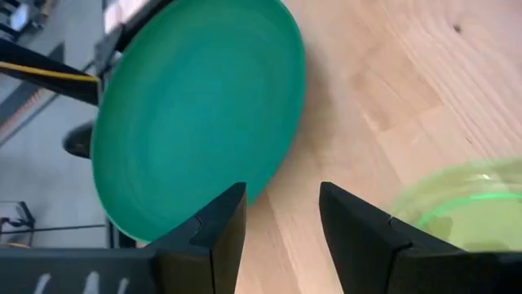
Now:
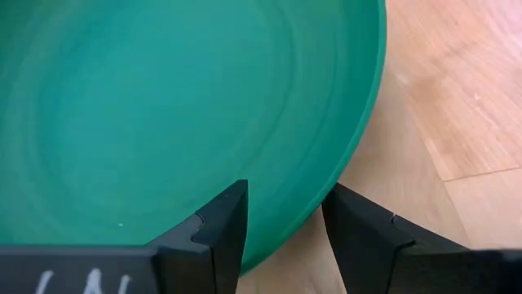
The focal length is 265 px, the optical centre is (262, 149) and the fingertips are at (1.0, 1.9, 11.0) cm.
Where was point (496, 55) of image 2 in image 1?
[394, 50]
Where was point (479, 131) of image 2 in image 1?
[389, 101]
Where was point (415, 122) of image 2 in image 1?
[355, 104]
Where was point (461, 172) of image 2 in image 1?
[383, 128]
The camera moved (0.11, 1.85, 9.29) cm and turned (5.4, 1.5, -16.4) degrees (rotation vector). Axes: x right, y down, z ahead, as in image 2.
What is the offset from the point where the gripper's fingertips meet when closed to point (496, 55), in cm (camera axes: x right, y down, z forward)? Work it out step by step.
In image 1: (394, 50)
Lens distortion: small
Corrected for the turn = (394, 50) rotated by (-5.4, -1.5, 16.4) degrees = (401, 117)
Shift in x = 401 − 496 = -95 px
Pixels from centre = 401 − 262 = 139 px
Depth = (focal length × move right − pixels from centre × move ahead) / shift = (265 × 0.11 − 139 × 9.29) / (-95) = (29.15 − 1291.31) / (-95) = -1262.16 / (-95) = 13.3 cm
Right of the camera ≈ 11.9 cm
Down from the camera ≈ -4.8 cm
Offset = (right, down, depth) − fingertips = (11.9, -4.8, 13.3) − (1.0, 1.9, 11.0) = (10.9, -6.7, 2.3) cm
Is that point where the fingertips would close? no
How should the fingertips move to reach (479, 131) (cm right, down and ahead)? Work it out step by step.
In image 1: (389, 101)
Lens distortion: small
Corrected for the turn = (389, 101) rotated by (-5.4, -1.5, 16.4) degrees = (385, 162)
Shift in x = 385 − 479 = -94 px
Pixels from centre = 385 − 262 = 123 px
Depth = (focal length × move right − pixels from centre × move ahead) / shift = (265 × 0.11 − 123 × 9.29) / (-94) = (29.15 − 1142.67) / (-94) = -1113.52 / (-94) = 11.8 cm
Right of the camera = (x − centre x) × depth / focal length = (479 − 262) × 11.8 / 265 = 9.7 cm
Down from the camera = (y − centre y) × depth / focal length = (131 − 149) × 11.8 / 265 = -0.8 cm
Offset = (right, down, depth) − fingertips = (9.7, -0.8, 11.8) − (1.0, 1.9, 11.0) = (8.7, -2.7, 0.8) cm
Is that point where the fingertips would close? no
